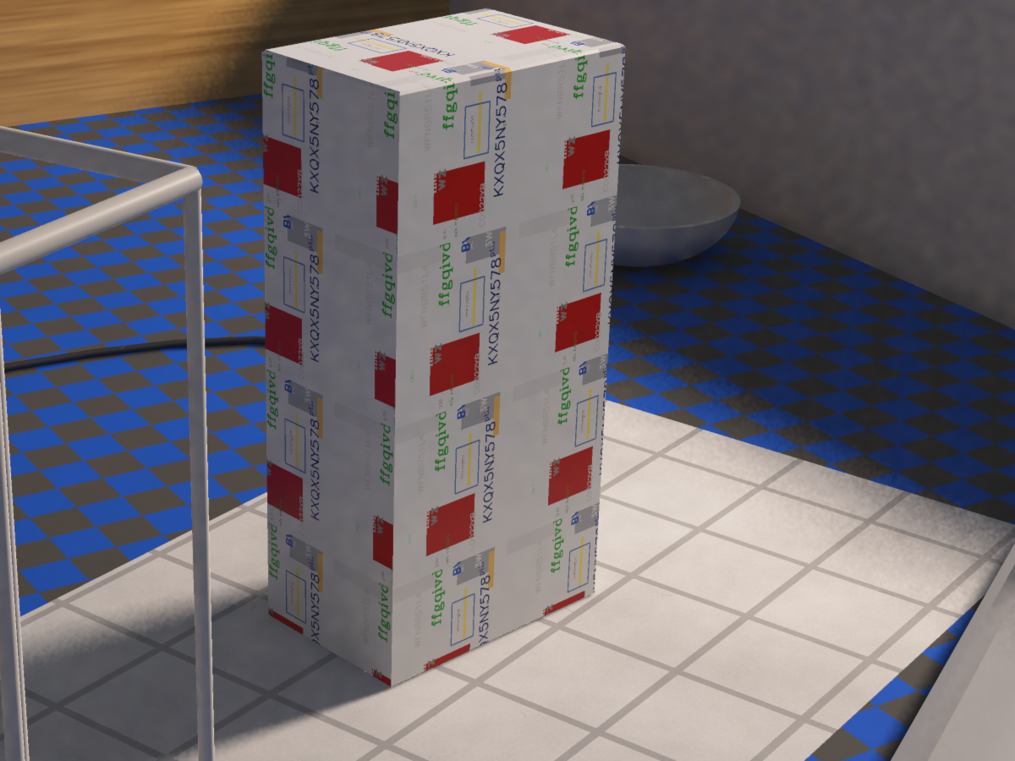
<question>Depth of the box at [436, 330] from the viewer? Give it in m.</question>
<answer>0.590 m</answer>
<question>Is the camera closer to the spot at [495, 260] than to the spot at [682, 162]?</question>
<answer>yes</answer>
<question>Q: distance between the box at [436, 330] and the spot at [682, 162]? Give it in m.</question>
<answer>0.546 m</answer>
<question>If I drew a straight line from the spot at [480, 222] to the spot at [502, 96], how long would it be? Give it in m.</question>
<answer>0.036 m</answer>
<question>Tell me how far into the scene the spot at [648, 238] sits, measured from the camera. Give it in m.</question>
<answer>0.940 m</answer>
<question>am i right that the spot at [502, 96] is further from camera than the spot at [630, 228]</question>
<answer>no</answer>
<question>What's the range from the camera to the spot at [791, 659]? Give it in m.</question>
<answer>0.647 m</answer>
<question>How far away does the spot at [480, 222] sit from the point where this was shot? Give it in m.</question>
<answer>0.589 m</answer>
